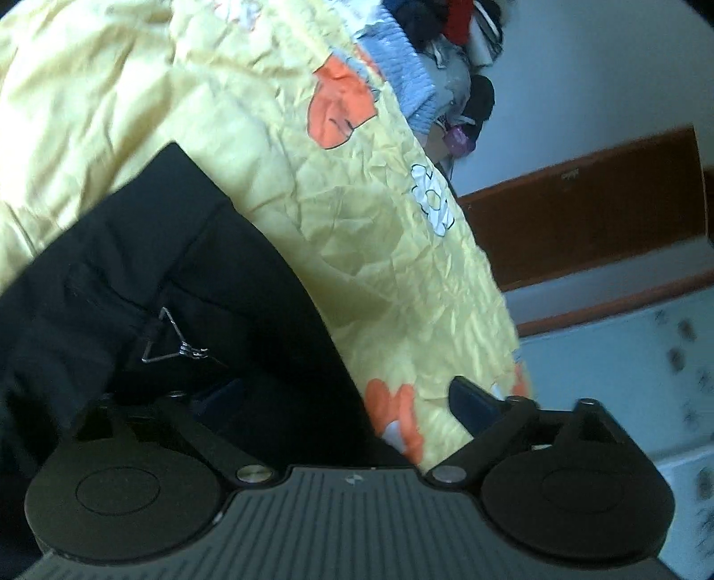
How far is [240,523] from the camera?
0.045 metres

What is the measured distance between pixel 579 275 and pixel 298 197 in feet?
8.461

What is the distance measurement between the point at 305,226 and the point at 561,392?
129.5 cm

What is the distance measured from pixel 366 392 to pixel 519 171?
226.6 cm

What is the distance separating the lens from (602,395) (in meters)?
0.968

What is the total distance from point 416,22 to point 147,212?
1.491 metres

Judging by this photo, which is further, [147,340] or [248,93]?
[248,93]

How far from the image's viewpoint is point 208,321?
138 millimetres

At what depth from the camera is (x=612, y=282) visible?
198.0 cm

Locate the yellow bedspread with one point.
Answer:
(379, 249)

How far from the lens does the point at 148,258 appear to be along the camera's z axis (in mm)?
118

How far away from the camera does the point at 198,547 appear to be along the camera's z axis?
0.125ft

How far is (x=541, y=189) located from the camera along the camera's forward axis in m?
1.937

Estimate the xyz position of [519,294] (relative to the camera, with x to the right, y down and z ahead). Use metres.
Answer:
(1.295, -0.050, 2.410)

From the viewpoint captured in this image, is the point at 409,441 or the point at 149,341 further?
the point at 409,441

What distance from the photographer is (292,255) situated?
0.656ft

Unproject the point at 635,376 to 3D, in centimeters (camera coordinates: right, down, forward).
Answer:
(107.6, 28.8, 91.5)

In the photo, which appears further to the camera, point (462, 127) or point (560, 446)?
point (462, 127)
